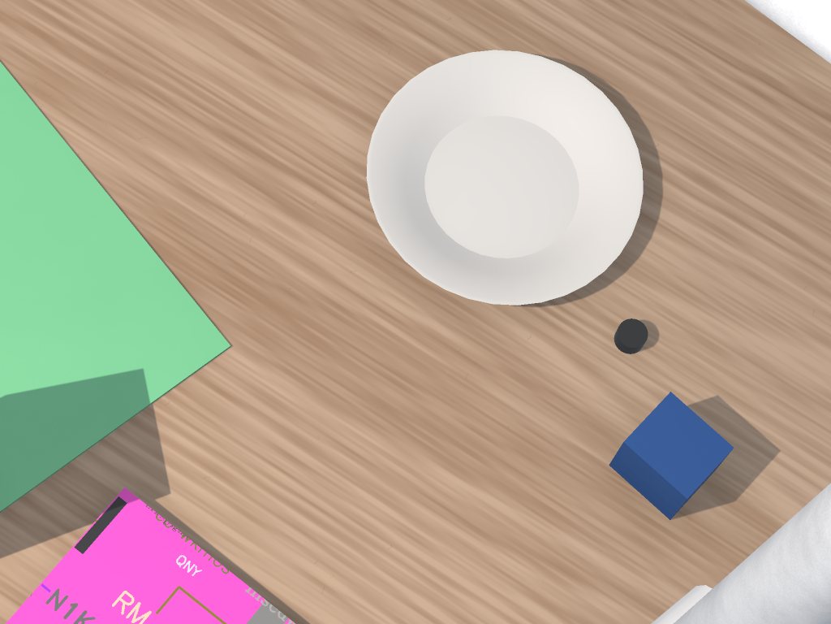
(1) How far away from the viewer does the cap at (630, 335) sit?
(A) 0.6 meters (B) 0.3 meters (C) 0.1 meters (D) 1.2 meters
Solution: (D) 1.2 meters
(2) I need the actual distance from the plate at (505, 177) to the block at (670, 455), not the on-screen one.
(A) 0.2 meters (B) 0.4 meters
Solution: (A) 0.2 meters
(3) How far away from the viewer does the plate at (505, 177) sit?
(A) 1.9 meters (B) 0.8 meters (C) 2.9 meters (D) 1.3 meters
Solution: (D) 1.3 meters
(4) Length of the straight line joining the cap at (630, 335) and pixel (116, 516) (m)? Roughly is fine.
Solution: 0.3 meters
